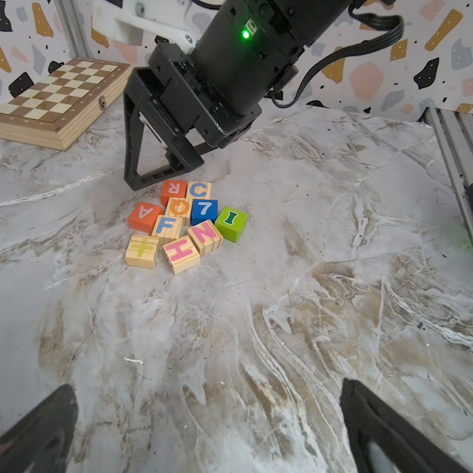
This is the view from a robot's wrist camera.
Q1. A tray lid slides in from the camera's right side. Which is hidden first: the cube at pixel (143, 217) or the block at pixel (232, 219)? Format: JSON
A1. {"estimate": "the block"}

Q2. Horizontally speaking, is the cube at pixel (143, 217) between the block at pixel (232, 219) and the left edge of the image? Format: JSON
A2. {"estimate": "yes"}

